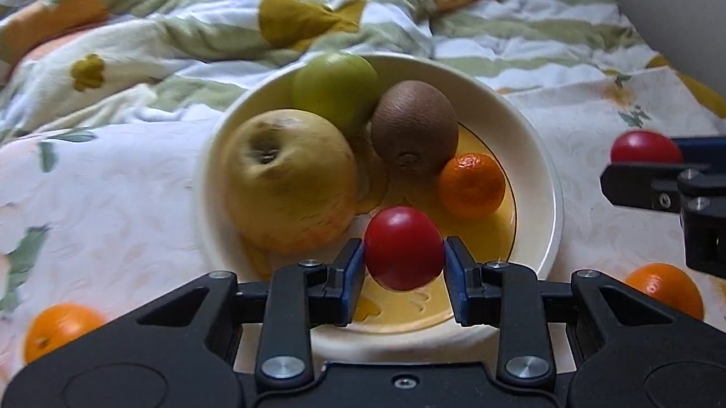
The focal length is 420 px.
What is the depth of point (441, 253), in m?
0.134
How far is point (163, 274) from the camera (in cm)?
19.3
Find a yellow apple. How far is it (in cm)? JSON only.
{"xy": [289, 168], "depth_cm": 17.2}
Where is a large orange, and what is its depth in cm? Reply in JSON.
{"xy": [661, 281], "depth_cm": 17.9}
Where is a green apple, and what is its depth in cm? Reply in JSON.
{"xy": [338, 86], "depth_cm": 22.8}
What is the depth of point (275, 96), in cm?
24.8
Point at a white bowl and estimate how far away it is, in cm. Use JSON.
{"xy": [529, 168], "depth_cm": 23.8}
